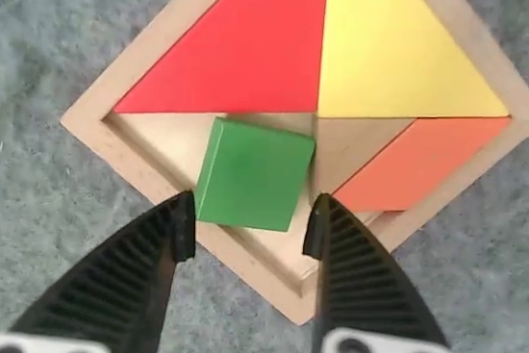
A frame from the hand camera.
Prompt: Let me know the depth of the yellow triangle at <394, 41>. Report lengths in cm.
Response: Looks like 14.3 cm.

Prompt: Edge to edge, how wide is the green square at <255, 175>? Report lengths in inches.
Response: Something like 1.4 in.

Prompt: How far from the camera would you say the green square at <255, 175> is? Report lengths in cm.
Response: It's 15.2 cm away.

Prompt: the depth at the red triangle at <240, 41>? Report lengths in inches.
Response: Its depth is about 5.5 in.

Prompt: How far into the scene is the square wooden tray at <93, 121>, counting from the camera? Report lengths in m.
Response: The square wooden tray at <93, 121> sits about 0.144 m away.

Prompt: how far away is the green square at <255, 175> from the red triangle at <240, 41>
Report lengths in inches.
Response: I'd say 1.8 in.

